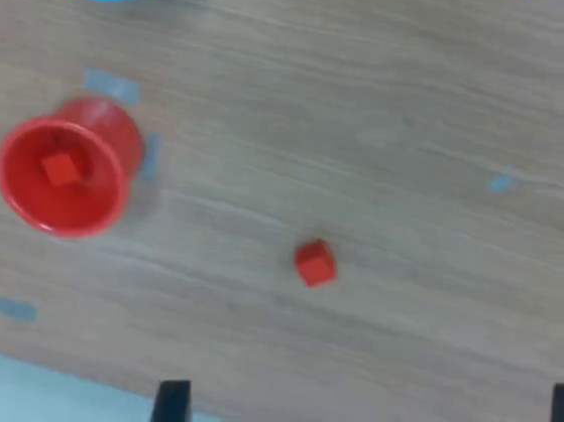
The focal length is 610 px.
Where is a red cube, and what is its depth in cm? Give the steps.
Pixel: (314, 256)
Edge pixels: (308, 243), (322, 283)
Span in pixels = √((322 − 308)² + (283 − 243)²) = 42 px
True span ≈ 3.5 cm
Depth = focal length × true span ÷ span in pixels = 610 × 3.5 ÷ 42 = 50.8 cm
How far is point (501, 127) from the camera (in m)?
0.452
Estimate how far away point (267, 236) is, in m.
0.521
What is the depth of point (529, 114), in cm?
44.5
